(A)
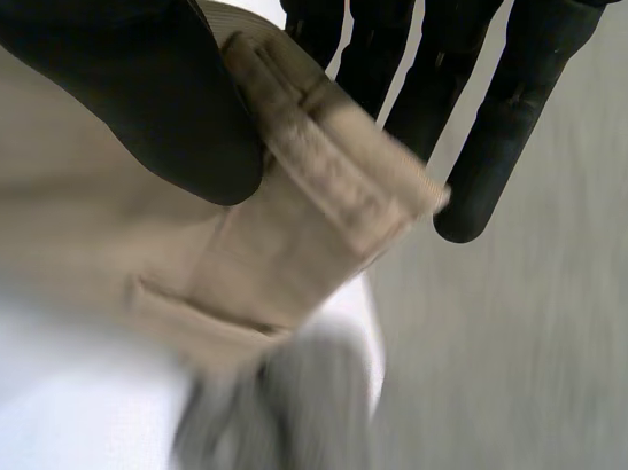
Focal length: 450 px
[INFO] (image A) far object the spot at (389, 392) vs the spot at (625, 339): The spot at (389, 392).
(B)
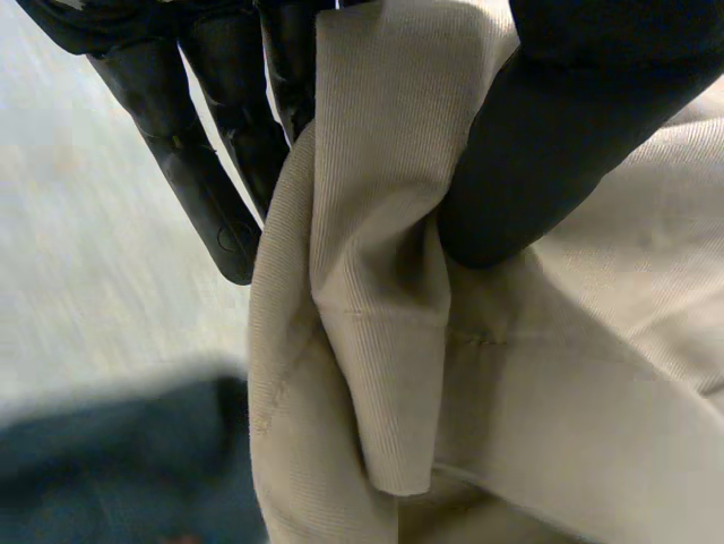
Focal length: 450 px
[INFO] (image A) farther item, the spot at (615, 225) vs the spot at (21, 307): The spot at (615, 225).
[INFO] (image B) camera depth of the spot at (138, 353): 24.0 inches.
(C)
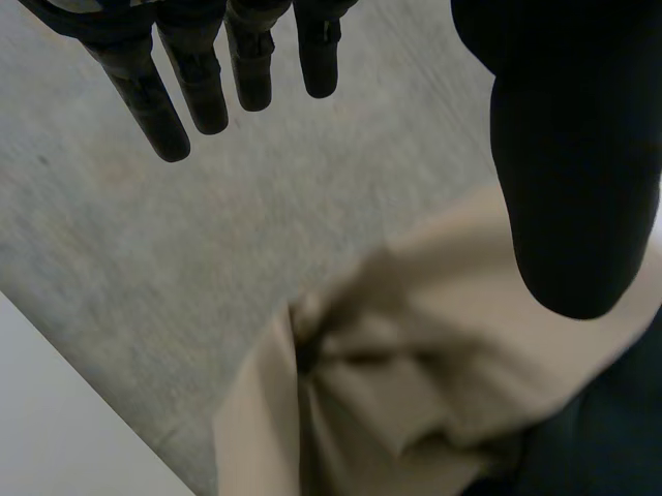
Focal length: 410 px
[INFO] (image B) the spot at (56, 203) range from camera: 22.5 inches.
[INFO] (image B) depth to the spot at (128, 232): 23.7 inches.
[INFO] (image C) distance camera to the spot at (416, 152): 21.1 inches.
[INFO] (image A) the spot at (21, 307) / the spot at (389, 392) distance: 23.5 inches.
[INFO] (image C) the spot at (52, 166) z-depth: 17.9 inches.
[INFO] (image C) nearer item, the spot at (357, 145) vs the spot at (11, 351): The spot at (11, 351).
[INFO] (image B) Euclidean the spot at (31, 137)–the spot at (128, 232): 6.3 inches.
